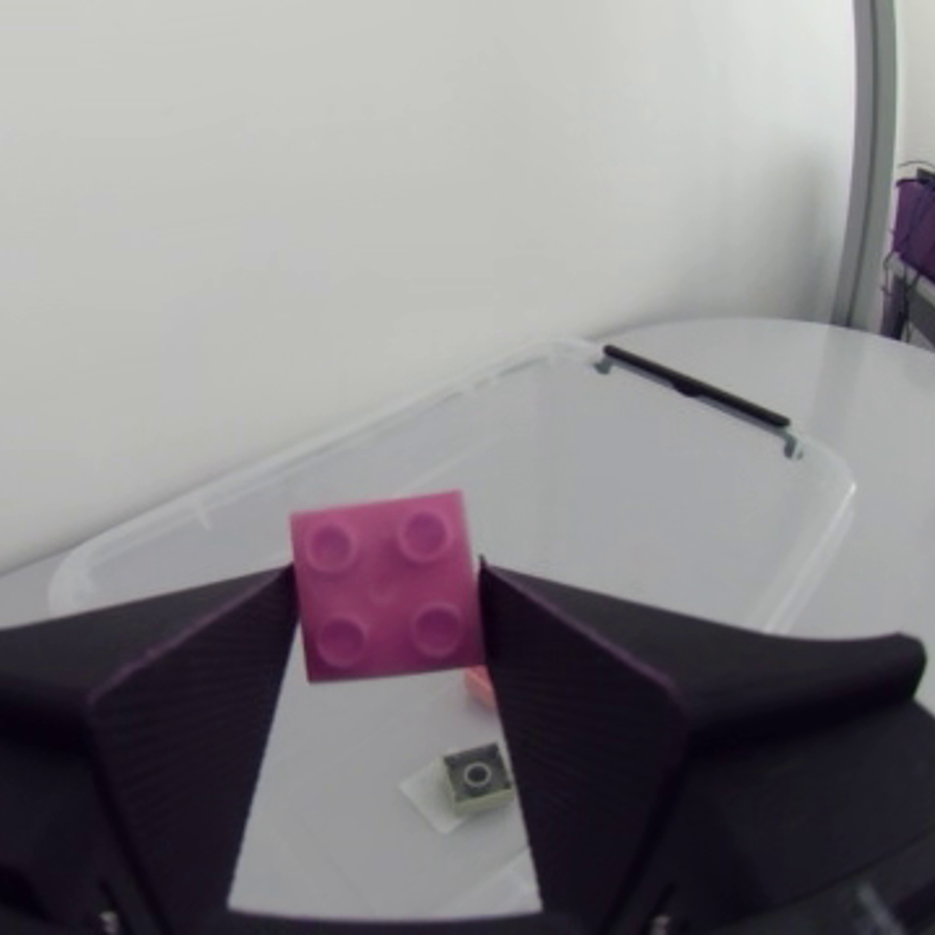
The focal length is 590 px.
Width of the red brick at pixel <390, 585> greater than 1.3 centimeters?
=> Yes
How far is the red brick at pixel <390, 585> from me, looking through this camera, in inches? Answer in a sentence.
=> The red brick at pixel <390, 585> lies at roughly 3.9 inches from the camera.
